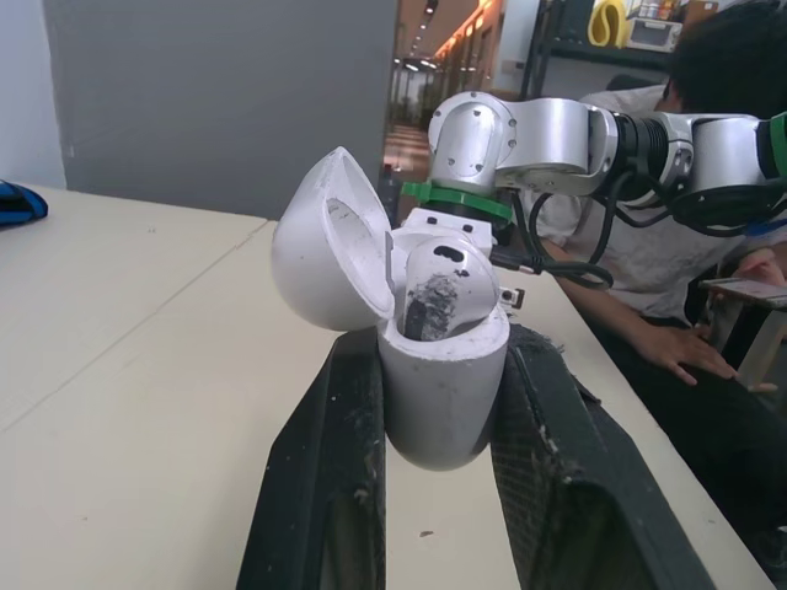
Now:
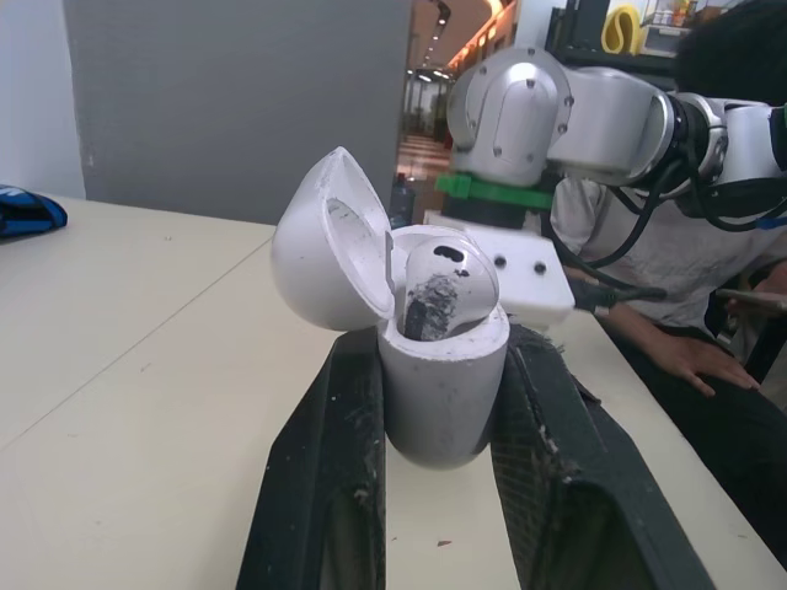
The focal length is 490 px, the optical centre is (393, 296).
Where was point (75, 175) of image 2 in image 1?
[56, 165]
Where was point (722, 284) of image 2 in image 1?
[700, 275]
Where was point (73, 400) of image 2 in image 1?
[55, 395]
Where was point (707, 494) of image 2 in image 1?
[685, 483]
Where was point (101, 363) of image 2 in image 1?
[84, 357]
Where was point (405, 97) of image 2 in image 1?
[392, 87]
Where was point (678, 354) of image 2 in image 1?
[660, 345]
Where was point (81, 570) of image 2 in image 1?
[65, 566]
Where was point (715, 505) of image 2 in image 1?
[691, 493]
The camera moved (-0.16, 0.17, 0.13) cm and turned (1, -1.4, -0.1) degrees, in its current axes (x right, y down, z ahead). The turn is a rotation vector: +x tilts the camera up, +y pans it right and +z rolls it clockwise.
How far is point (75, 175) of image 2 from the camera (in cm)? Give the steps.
In image 1: (56, 165)
Lens distortion: small
With the camera's turn undone = (56, 165) rotated by (-1, 1.4, 0.1) degrees = (75, 176)
Shift in y = 176 - 175 = 1 px, too small to triangulate
Depth ≈ 82.5 cm
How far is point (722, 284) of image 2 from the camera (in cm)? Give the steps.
In image 1: (700, 275)
Lens distortion: small
With the camera's turn undone = (700, 275) rotated by (-1, 1.4, 0.1) degrees = (717, 284)
Shift in x = 717 - 722 = -5 px, too small to triangulate
Depth ≈ 97.4 cm
